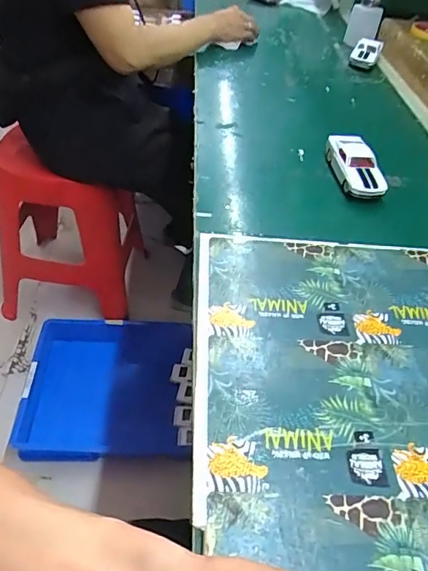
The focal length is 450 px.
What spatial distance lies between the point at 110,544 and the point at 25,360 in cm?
109.9

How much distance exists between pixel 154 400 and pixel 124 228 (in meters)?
0.629

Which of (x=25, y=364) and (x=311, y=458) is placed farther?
(x=25, y=364)

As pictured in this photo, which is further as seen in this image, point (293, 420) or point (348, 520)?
point (293, 420)

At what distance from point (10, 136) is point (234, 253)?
2.480ft

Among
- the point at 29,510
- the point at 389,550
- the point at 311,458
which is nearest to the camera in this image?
the point at 29,510

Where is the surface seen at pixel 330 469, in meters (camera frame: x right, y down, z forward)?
(0.088, 0.139, 0.339)

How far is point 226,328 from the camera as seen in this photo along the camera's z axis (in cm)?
42.7

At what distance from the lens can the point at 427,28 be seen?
81.6cm

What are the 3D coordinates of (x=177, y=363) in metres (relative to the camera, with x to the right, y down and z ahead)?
(-0.101, 0.213, 1.226)

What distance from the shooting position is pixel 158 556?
0.241 m

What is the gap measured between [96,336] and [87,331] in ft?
0.094

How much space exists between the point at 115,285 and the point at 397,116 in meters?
0.820

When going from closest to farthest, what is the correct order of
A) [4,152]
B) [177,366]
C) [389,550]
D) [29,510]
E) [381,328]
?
1. [29,510]
2. [389,550]
3. [381,328]
4. [4,152]
5. [177,366]

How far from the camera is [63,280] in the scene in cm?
122.1

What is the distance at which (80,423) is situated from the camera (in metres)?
1.173

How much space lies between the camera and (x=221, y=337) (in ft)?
1.377

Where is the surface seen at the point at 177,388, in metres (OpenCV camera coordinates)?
(-0.096, 0.272, 1.190)

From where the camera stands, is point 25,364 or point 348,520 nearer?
point 348,520

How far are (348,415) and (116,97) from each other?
0.831 metres

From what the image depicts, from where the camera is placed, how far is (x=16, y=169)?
1.046 meters

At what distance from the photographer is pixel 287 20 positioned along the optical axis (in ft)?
3.827

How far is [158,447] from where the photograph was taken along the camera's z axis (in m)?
1.116
